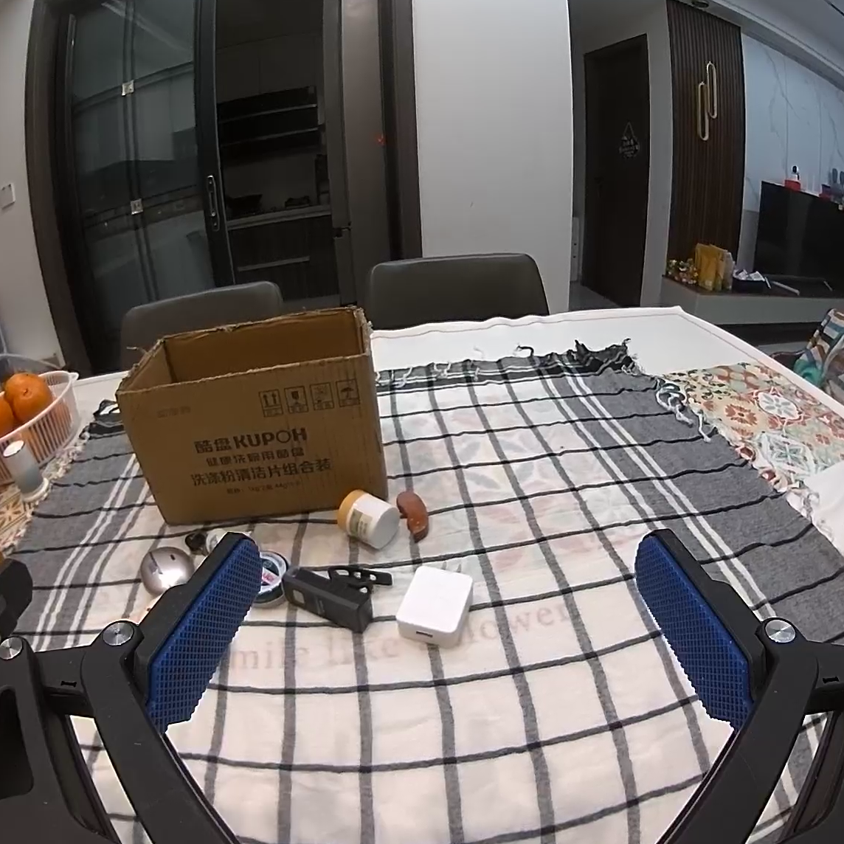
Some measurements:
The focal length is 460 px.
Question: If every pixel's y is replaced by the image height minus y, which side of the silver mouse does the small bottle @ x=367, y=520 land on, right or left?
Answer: Right

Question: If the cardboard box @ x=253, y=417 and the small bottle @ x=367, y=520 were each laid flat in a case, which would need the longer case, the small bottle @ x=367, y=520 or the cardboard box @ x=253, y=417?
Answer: The cardboard box

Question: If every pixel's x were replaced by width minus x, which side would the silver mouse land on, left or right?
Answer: Right

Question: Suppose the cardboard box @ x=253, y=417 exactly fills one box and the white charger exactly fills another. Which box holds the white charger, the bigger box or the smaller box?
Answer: The smaller box

